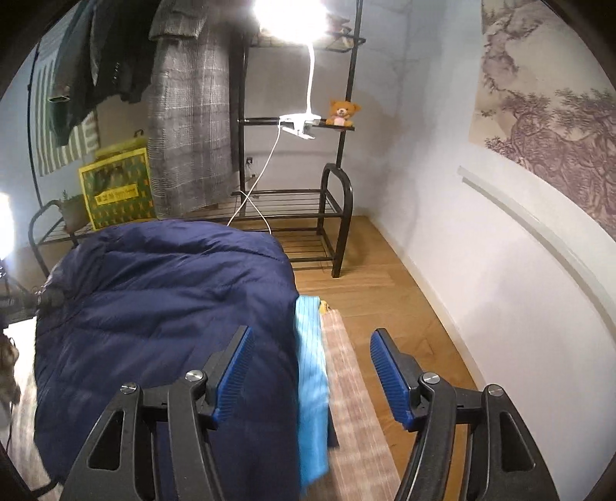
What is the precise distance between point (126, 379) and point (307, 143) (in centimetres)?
115.7

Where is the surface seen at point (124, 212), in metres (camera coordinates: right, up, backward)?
(-0.658, 0.199, -0.634)

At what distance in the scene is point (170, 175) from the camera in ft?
1.63

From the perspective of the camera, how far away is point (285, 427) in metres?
0.14

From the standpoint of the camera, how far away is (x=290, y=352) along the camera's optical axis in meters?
0.18

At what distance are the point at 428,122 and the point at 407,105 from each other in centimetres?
21.1

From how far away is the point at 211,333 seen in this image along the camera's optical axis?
0.18m

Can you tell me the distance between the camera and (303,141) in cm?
103.5

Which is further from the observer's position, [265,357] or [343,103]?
[343,103]

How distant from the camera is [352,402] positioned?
0.27 meters

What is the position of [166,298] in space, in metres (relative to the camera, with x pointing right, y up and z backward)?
(-0.136, -0.028, -0.196)

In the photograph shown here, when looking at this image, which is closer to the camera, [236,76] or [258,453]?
[258,453]

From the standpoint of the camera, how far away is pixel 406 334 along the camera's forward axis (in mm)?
737

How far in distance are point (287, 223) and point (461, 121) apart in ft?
3.00

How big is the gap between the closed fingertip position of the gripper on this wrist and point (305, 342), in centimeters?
10.0

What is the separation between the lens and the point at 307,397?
17.9cm

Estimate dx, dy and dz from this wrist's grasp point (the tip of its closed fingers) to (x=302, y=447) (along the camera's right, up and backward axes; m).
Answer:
(-0.007, -0.100, -0.015)

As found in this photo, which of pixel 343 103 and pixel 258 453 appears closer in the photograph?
pixel 258 453

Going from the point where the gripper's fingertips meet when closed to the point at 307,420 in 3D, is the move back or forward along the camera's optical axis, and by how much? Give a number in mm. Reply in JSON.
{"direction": "forward", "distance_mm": 33}

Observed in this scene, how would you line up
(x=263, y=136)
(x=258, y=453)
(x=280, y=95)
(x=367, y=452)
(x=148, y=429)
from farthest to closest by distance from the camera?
(x=263, y=136)
(x=280, y=95)
(x=367, y=452)
(x=258, y=453)
(x=148, y=429)

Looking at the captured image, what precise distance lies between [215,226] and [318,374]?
0.23 metres

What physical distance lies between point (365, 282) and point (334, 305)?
18.7cm

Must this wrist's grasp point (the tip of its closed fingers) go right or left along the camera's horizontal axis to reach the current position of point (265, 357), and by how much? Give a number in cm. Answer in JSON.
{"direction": "left", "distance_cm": 3.5}

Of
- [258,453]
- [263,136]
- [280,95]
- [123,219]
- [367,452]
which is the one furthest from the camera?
[263,136]

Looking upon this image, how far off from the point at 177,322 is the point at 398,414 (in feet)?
0.61

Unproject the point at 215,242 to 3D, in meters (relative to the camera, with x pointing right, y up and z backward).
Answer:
(-0.111, 0.031, -0.263)

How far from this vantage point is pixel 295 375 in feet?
0.58
